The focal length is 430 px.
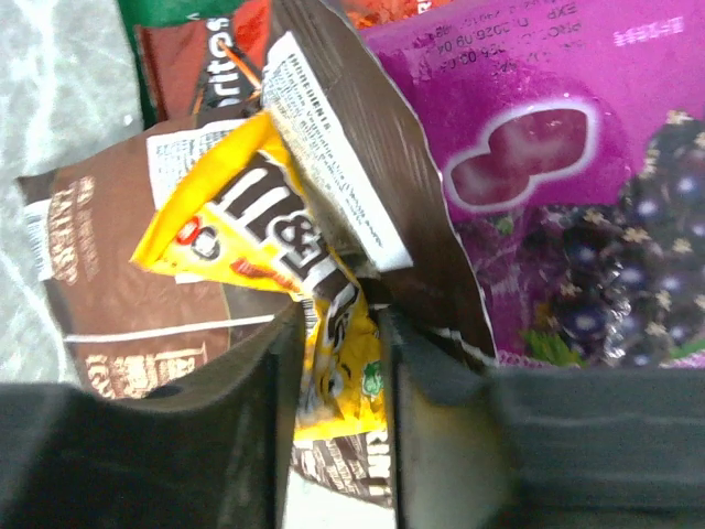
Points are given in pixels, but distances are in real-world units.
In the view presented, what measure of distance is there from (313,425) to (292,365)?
3.3cm

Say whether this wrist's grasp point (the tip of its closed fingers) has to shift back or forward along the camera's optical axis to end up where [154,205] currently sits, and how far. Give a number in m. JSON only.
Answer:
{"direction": "forward", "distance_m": 0.033}

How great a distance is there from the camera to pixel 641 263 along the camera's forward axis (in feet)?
0.364

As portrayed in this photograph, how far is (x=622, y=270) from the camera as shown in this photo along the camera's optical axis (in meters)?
0.113

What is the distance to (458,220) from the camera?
0.119 meters

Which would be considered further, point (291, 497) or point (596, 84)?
point (291, 497)

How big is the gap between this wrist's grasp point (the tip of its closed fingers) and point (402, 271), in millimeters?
36

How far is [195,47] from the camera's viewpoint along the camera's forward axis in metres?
0.190

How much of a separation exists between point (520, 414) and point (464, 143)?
8.6 centimetres

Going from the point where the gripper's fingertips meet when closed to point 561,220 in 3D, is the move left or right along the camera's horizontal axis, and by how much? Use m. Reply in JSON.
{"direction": "right", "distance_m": 0.056}

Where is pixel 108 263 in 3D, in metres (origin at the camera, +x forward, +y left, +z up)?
(0.196, 0.115, -0.001)

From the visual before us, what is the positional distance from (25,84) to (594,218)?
302mm

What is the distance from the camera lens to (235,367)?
89 mm

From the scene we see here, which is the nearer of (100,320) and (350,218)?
(350,218)

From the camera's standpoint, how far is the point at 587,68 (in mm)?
99

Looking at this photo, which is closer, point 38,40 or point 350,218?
point 350,218

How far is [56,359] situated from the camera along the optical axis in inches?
10.70

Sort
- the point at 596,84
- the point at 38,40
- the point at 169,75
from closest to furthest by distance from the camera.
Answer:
1. the point at 596,84
2. the point at 169,75
3. the point at 38,40

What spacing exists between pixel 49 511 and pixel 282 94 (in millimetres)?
109

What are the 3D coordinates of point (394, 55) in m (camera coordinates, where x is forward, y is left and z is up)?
(0.105, -0.008, 0.050)

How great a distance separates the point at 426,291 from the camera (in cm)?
11.9

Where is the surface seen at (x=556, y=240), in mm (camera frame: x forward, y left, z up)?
(117, -53, 6)

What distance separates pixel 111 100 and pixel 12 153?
3.00 inches

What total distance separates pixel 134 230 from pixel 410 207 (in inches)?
5.32

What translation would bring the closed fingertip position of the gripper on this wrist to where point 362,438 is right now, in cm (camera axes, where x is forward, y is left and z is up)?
(1.4, -0.4, -5.0)

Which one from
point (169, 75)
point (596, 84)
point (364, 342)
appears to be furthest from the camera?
point (169, 75)

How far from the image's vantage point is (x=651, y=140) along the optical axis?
103 millimetres
